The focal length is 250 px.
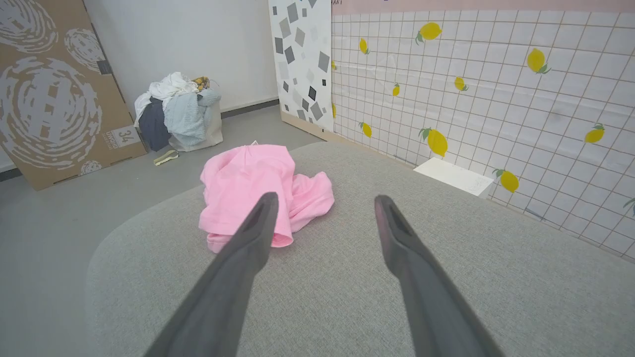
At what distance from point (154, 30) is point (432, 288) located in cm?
181.5

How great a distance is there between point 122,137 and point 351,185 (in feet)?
4.757

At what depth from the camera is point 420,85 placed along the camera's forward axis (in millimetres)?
811

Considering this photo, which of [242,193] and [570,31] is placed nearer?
[242,193]

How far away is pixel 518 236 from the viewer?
0.281 meters

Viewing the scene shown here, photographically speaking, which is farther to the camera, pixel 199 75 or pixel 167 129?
pixel 199 75

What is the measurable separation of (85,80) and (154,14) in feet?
1.732

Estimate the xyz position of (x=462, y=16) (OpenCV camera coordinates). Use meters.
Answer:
(0.398, -0.439, 0.645)

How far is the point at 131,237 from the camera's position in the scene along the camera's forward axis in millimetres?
343

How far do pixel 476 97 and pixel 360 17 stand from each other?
0.505m

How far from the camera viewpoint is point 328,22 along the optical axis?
3.313 ft

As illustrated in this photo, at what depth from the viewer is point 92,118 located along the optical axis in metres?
1.186

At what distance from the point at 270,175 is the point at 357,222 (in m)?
0.128

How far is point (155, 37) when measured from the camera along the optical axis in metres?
1.365

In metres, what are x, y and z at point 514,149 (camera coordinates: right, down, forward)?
(0.549, -0.080, 0.665)

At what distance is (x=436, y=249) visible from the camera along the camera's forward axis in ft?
0.886

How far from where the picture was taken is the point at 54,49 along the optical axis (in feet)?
3.254

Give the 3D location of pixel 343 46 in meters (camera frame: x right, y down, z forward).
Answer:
(0.111, -0.544, 1.003)

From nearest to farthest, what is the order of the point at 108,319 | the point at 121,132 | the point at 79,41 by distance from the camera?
1. the point at 108,319
2. the point at 79,41
3. the point at 121,132

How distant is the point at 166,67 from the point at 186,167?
0.702 meters

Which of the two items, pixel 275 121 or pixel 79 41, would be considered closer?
pixel 79 41

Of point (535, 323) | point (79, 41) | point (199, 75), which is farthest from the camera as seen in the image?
point (199, 75)

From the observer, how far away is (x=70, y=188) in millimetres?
1172
